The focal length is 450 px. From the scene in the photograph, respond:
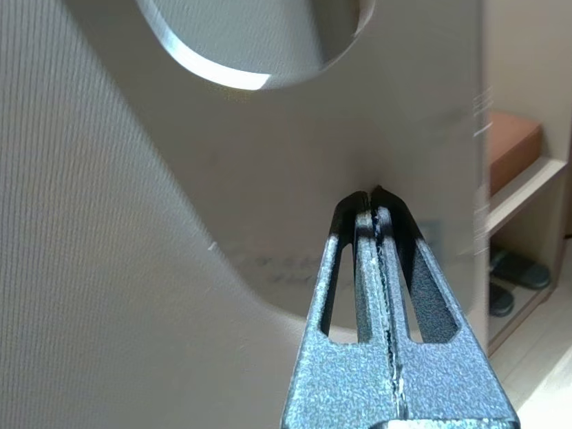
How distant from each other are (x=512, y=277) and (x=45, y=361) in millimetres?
1172

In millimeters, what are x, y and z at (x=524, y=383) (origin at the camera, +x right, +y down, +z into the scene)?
(566, 400, 1002)

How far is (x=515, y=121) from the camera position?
3.159 ft

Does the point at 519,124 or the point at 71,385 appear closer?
the point at 71,385

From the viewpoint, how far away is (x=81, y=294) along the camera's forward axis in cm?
18.1

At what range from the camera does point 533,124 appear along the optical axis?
3.062 ft

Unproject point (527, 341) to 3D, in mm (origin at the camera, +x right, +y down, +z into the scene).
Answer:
(615, 323, 1075)

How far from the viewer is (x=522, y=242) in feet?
3.707

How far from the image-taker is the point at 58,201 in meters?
0.166

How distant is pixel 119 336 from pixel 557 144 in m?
0.998

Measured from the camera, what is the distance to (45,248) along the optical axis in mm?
170

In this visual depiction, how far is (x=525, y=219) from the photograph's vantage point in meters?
1.080

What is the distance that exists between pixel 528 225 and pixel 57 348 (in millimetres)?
1143

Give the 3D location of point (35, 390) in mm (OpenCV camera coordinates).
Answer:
(-97, 69, 184)

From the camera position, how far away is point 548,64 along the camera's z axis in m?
0.839

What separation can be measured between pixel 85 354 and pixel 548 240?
114.2 centimetres

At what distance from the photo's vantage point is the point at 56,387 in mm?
187

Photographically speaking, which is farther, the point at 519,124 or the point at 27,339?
the point at 519,124

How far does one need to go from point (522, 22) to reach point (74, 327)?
0.940 meters

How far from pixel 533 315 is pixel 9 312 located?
1240mm
